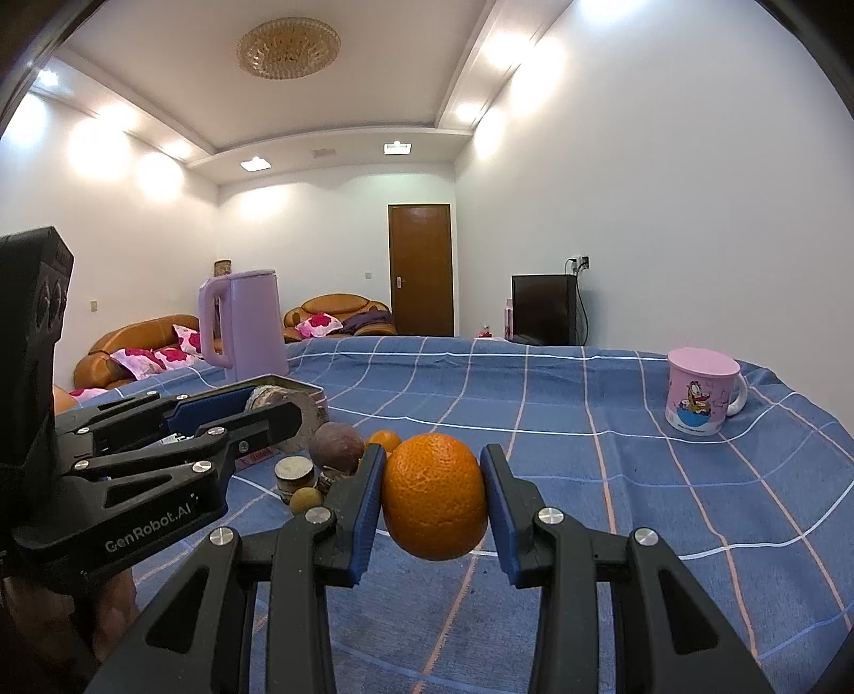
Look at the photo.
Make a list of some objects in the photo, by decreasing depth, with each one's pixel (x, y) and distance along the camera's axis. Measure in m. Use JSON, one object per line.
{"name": "brown wooden door", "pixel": [420, 254], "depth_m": 4.475}
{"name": "brown leather sofa", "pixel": [342, 306], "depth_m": 4.064}
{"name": "pink floral pillow", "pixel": [319, 325], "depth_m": 3.610}
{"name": "pink floral pillow", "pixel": [188, 339], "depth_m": 2.550}
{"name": "pink floral pillow", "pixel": [172, 359], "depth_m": 2.109}
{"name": "black television", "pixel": [544, 306], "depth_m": 1.845}
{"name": "purple electric kettle", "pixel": [254, 346], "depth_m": 0.554}
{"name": "pink mug", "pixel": [706, 387], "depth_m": 0.271}
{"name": "brown round fruit", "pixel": [335, 445], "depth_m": 0.263}
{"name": "small glass jar", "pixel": [292, 473], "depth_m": 0.229}

